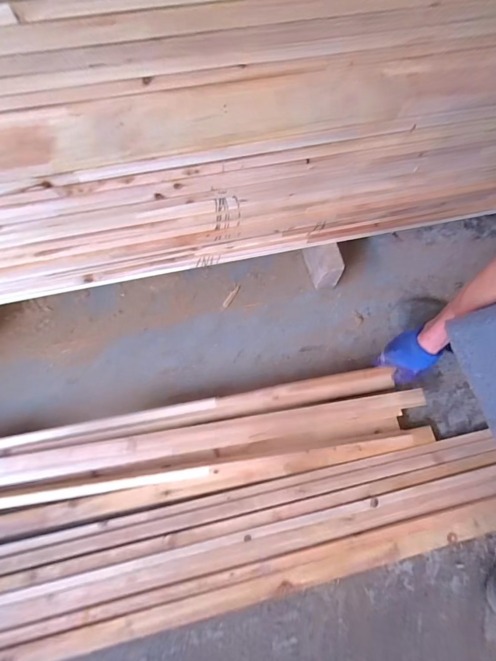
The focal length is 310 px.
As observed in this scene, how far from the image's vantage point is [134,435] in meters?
0.606

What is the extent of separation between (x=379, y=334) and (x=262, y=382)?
0.307m

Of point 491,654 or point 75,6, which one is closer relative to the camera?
point 75,6

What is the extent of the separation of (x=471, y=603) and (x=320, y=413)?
429mm

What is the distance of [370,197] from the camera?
22.30 inches

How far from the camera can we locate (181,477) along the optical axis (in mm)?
594

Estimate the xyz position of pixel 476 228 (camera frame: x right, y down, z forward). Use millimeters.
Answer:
(650, -293, 873)

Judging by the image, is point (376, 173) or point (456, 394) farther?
point (456, 394)

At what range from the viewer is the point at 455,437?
0.669 metres

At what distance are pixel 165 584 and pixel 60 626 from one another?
187 mm

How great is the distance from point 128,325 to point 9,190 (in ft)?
1.324

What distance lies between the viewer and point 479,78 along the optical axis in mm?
465

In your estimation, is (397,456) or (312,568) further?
(397,456)

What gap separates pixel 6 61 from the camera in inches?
13.17

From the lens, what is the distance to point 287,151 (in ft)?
1.399

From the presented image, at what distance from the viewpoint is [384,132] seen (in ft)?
1.423

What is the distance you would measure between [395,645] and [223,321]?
0.685 meters

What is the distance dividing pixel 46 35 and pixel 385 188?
0.540 metres

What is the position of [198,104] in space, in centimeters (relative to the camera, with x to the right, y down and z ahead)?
(-6.7, -30.3, 39.3)

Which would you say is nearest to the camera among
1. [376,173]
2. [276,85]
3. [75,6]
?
[75,6]

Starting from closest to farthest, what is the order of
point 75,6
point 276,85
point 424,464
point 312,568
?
point 75,6 → point 276,85 → point 312,568 → point 424,464

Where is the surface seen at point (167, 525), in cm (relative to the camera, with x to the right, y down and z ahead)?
(-15.5, 36.8, 59.3)

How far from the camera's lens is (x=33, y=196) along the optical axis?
401mm
